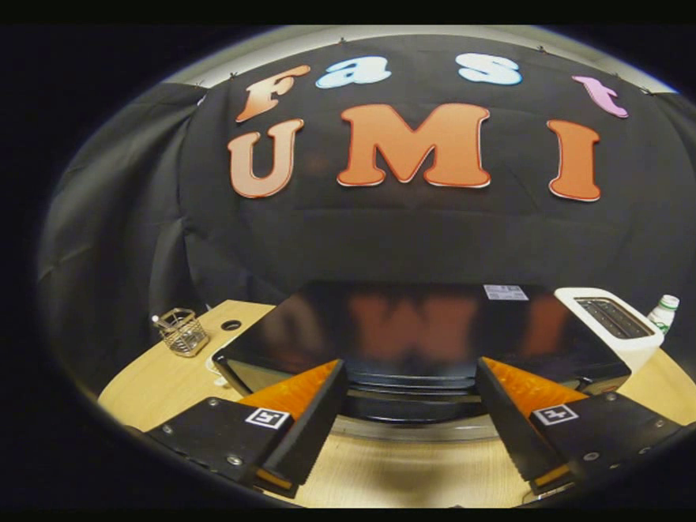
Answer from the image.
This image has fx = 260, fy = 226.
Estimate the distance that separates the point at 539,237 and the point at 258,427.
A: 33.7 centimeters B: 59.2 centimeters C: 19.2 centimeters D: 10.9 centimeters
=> B
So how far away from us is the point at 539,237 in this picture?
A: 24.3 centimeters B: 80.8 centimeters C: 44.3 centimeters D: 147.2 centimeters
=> C
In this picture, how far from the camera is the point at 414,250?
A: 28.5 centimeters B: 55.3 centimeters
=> B
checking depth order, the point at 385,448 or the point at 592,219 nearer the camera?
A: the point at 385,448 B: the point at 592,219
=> A
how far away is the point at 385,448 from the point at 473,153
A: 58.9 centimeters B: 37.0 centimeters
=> A
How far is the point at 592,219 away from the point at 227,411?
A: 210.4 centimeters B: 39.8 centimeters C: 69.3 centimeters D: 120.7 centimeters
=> C
